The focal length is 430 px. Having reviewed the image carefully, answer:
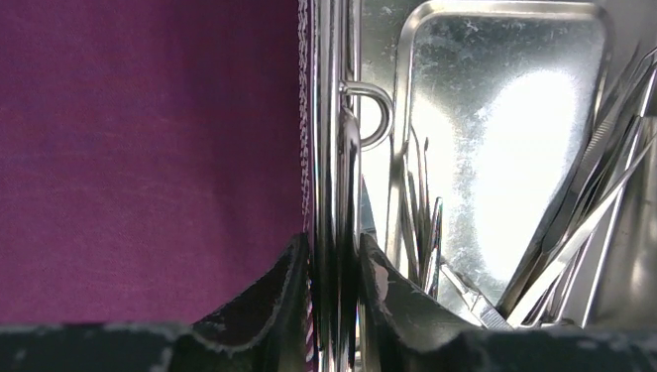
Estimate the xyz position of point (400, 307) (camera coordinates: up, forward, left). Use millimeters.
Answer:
(-24, 84, -14)

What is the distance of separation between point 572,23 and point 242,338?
18.6 centimetres

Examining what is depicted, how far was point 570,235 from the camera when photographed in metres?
0.22

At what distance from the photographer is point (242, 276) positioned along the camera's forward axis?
18.8 centimetres

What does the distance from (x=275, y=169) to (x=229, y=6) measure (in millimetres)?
62

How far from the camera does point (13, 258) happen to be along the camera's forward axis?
0.16 meters

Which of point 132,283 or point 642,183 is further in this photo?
point 642,183

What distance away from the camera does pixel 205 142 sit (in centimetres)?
16.4

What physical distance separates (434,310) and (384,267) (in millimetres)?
26

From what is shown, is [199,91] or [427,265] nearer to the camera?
[199,91]

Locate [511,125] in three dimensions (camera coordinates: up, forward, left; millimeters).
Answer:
(27, 189, -82)

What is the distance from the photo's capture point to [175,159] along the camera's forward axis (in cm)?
16.4

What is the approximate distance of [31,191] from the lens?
157 millimetres

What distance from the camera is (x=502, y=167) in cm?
19.6

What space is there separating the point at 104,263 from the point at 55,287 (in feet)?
0.07

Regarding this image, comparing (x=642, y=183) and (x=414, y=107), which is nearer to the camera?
(x=414, y=107)

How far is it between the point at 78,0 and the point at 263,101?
6.7cm

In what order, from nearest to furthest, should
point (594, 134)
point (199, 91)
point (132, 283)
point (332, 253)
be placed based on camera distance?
point (332, 253) → point (199, 91) → point (132, 283) → point (594, 134)

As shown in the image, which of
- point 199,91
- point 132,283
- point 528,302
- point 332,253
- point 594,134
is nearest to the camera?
point 332,253

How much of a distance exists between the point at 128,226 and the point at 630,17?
9.07 inches

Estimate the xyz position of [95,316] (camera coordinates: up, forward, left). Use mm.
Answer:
(-55, 180, 98)

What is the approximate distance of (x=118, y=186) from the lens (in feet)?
0.53

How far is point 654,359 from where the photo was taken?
0.103ft
